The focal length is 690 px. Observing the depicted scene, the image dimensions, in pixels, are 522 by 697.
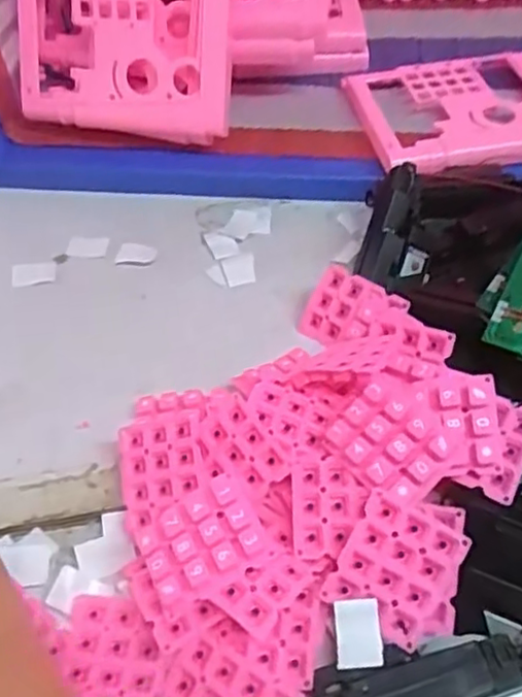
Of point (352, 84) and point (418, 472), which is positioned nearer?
point (418, 472)

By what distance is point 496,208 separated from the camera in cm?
48.0

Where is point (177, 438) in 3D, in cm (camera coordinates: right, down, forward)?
(-4.4, 4.7, 36.4)

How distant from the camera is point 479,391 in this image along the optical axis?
347mm

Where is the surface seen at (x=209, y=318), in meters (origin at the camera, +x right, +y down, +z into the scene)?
(-0.035, -0.021, 0.468)

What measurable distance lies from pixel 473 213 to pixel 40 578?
35.9 cm

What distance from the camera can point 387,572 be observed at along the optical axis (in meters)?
0.331

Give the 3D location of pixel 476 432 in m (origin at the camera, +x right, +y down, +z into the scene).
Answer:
(0.109, 0.042, 0.346)

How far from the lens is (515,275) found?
15.12 inches

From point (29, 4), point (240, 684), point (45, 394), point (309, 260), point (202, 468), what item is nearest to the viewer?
point (240, 684)

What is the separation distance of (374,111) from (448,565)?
1.254 feet

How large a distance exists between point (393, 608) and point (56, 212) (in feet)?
1.238

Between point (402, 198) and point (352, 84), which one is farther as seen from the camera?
point (352, 84)

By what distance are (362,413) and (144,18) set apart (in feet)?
1.138

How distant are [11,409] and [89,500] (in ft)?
0.272

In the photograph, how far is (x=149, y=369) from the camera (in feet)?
1.447

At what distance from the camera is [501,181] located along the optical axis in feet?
1.607

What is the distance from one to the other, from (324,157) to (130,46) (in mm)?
167

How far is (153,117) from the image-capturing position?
518 millimetres

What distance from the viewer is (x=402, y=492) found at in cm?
33.3

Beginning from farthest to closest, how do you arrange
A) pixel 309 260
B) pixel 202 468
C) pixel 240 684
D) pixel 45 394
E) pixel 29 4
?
pixel 29 4
pixel 309 260
pixel 45 394
pixel 202 468
pixel 240 684

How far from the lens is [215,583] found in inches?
12.76

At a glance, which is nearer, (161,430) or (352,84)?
(161,430)
